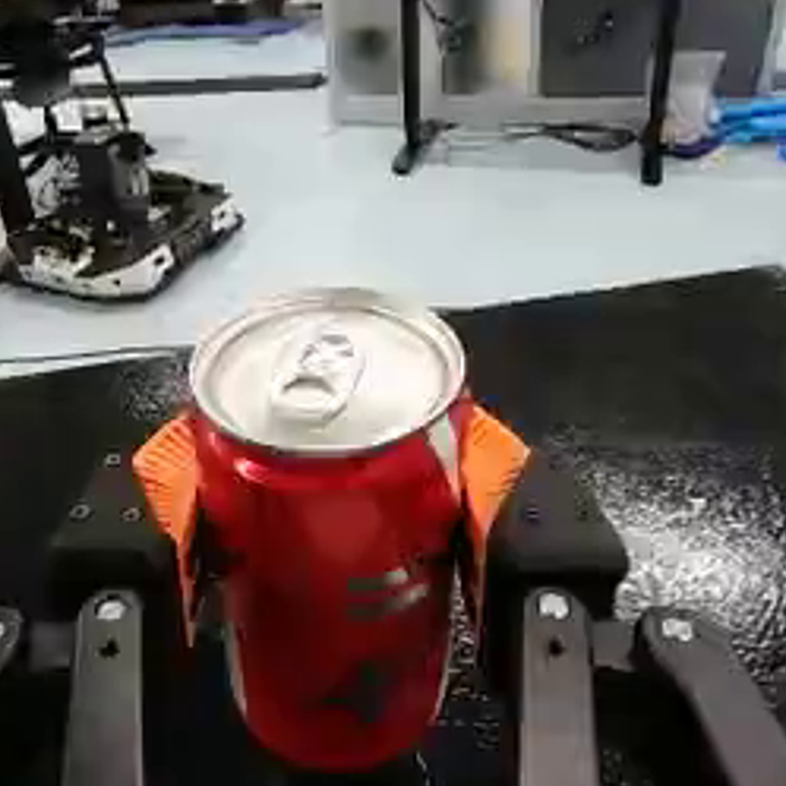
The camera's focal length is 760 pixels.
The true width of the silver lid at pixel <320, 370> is 5.5 cm.
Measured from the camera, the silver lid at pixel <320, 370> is 15.2 cm away.
